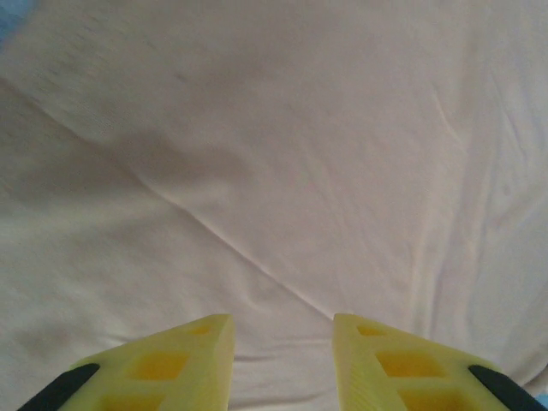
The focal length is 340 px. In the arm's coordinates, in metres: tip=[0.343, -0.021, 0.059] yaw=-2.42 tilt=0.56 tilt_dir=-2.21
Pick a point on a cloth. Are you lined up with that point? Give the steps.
Cloth: pixel (282, 164)
Spot straight below the gripper: (220, 263)
Gap right in the picture ≈ 0.027 m
Gap up in the picture ≈ 0.036 m
Picture right, in the arm's axes = (cos(yaw), sin(yaw)) = (cos(-2.42), sin(-2.42)) = (-0.751, -0.661)
Picture up, in the arm's axes = (-sin(yaw), cos(yaw)) = (0.661, -0.751)
Move = gap right × picture right + gap up × picture up = 0.027 × (-0.751, -0.661) + 0.036 × (0.661, -0.751) = (0.004, -0.045) m
New position = tip + move = (0.343, -0.021) + (0.004, -0.045) = (0.347, -0.066) m
Distance to move = √(0.004² + (-0.045)²) = 0.045 m
Lined up (within 0.02 m)? 0.045 ≥ 0.02, so no
